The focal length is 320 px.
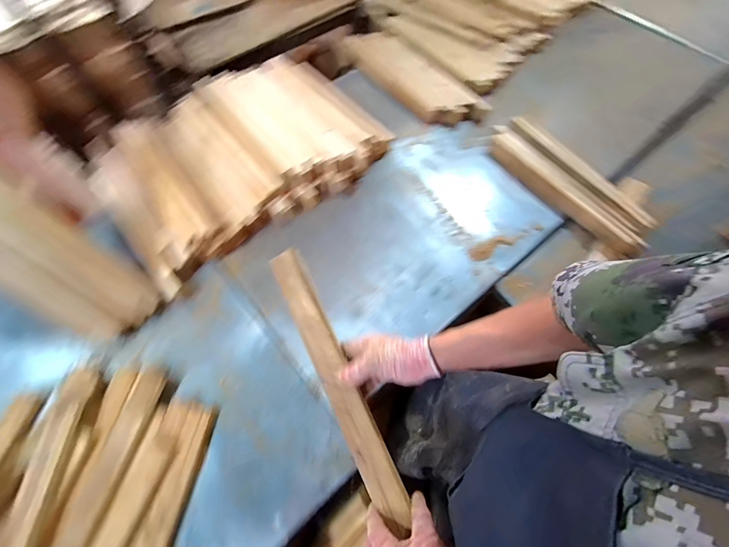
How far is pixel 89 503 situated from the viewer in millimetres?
605

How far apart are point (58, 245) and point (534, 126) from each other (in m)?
1.269

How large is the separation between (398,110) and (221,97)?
571 millimetres

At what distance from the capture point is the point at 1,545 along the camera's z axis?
0.565 m

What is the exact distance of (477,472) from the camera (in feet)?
1.169

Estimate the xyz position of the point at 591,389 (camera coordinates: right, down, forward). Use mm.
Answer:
(181, 93, 256)

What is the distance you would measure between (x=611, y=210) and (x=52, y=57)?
1.895 meters

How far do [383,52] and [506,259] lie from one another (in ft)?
2.731

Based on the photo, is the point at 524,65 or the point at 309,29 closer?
the point at 524,65

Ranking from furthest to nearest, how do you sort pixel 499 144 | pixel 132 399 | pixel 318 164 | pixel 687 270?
1. pixel 499 144
2. pixel 318 164
3. pixel 132 399
4. pixel 687 270

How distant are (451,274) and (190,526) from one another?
76.6 centimetres

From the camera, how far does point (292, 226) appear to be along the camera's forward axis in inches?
36.53

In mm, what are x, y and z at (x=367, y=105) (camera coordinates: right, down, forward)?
(9, -576, 1098)

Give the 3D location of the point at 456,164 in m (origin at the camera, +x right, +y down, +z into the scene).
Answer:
(0.294, -0.348, 1.027)

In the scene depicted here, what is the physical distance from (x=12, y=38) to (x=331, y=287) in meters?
1.354

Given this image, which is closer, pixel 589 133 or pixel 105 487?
pixel 105 487

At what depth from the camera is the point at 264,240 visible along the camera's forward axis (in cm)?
91.6

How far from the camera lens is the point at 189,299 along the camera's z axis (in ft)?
2.677

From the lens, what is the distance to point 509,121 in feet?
3.293

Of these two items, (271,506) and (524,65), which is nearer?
(271,506)

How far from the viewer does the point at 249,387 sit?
0.729m

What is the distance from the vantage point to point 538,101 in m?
1.121

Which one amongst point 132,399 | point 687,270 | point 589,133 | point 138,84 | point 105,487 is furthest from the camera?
point 138,84
